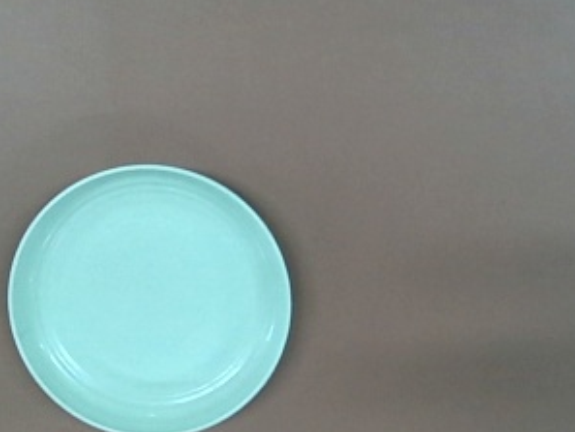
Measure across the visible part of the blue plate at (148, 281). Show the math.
True size ≈ 19.8 cm
Opposite edges: (8, 301), (289, 301)
Size in pixels = 289 - 8 = 281 px
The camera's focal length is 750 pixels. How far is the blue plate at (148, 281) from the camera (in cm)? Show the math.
Depth = focal length × true size / size in pixels = 750 × 19.8 / 281 = 52.8 cm
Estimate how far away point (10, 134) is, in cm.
53.0
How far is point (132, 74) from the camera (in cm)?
51.9
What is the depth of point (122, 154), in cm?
52.9
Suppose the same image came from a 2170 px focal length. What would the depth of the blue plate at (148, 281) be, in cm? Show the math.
Depth = focal length × true size / size in pixels = 2170 × 19.8 / 281 = 152.9 cm
